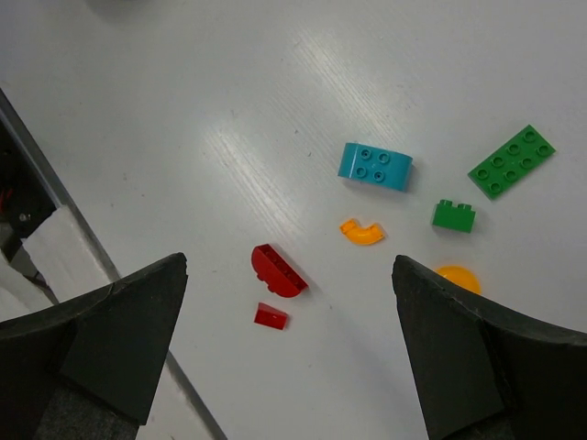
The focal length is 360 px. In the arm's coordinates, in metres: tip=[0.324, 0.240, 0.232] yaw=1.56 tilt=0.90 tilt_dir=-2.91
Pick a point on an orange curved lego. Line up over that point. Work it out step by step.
Orange curved lego: pixel (359, 236)
Going straight down, the gripper lands at: (359, 235)
Gap right in the picture ≈ 0.000 m
Gap up in the picture ≈ 0.000 m
Picture right, in the arm's axes = (cos(yaw), sin(yaw)) = (cos(1.56), sin(1.56)) = (0.011, 1.000)
Picture up, in the arm's axes = (-sin(yaw), cos(yaw)) = (-1.000, 0.011)
Move = gap right × picture right + gap up × picture up = 0.000 × (0.011, 1.000) + 0.000 × (-1.000, 0.011) = (0.000, 0.000) m
Goal = tip + move = (0.324, 0.240) + (0.000, 0.000) = (0.324, 0.240) m
Distance to move = √(0.000² + 0.000²) = 0.000 m
Lined up to begin with (within 0.02 m)? 0.000 < 0.02, so yes
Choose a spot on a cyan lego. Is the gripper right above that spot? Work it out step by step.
Cyan lego: pixel (373, 165)
Going straight down, the gripper lands at: (359, 235)
Gap right in the picture ≈ 0.016 m
Gap up in the picture ≈ 0.063 m
Picture right, in the arm's axes = (cos(yaw), sin(yaw)) = (cos(1.56), sin(1.56)) = (0.011, 1.000)
Picture up, in the arm's axes = (-sin(yaw), cos(yaw)) = (-1.000, 0.011)
Move = gap right × picture right + gap up × picture up = 0.016 × (0.011, 1.000) + 0.063 × (-1.000, 0.011) = (-0.063, 0.017) m
Goal = tip + move = (0.324, 0.240) + (-0.063, 0.017) = (0.261, 0.257) m
Distance to move = √((-0.063)² + 0.017²) = 0.065 m
Lined up (within 0.02 m)? 0.065 ≥ 0.02, so no
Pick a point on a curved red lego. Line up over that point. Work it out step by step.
Curved red lego: pixel (271, 269)
Going straight down, the gripper lands at: (359, 235)
Gap right in the picture ≈ -0.082 m
Gap up in the picture ≈ -0.034 m
Picture right, in the arm's axes = (cos(yaw), sin(yaw)) = (cos(1.56), sin(1.56)) = (0.011, 1.000)
Picture up, in the arm's axes = (-sin(yaw), cos(yaw)) = (-1.000, 0.011)
Move = gap right × picture right + gap up × picture up = -0.082 × (0.011, 1.000) + (-0.034) × (-1.000, 0.011) = (0.033, -0.082) m
Goal = tip + move = (0.324, 0.240) + (0.033, -0.082) = (0.357, 0.158) m
Distance to move = √(0.033² + (-0.082)²) = 0.088 m
Lined up to begin with (within 0.02 m)? 0.088 ≥ 0.02, so no
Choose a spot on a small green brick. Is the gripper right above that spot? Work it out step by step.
Small green brick: pixel (526, 150)
Going straight down, the gripper lands at: (359, 235)
Gap right in the picture ≈ 0.144 m
Gap up in the picture ≈ 0.077 m
Picture right, in the arm's axes = (cos(yaw), sin(yaw)) = (cos(1.56), sin(1.56)) = (0.011, 1.000)
Picture up, in the arm's axes = (-sin(yaw), cos(yaw)) = (-1.000, 0.011)
Move = gap right × picture right + gap up × picture up = 0.144 × (0.011, 1.000) + 0.077 × (-1.000, 0.011) = (-0.075, 0.145) m
Goal = tip + move = (0.324, 0.240) + (-0.075, 0.145) = (0.249, 0.385) m
Distance to move = √((-0.075)² + 0.145²) = 0.163 m
Lined up (within 0.02 m)? 0.163 ≥ 0.02, so no
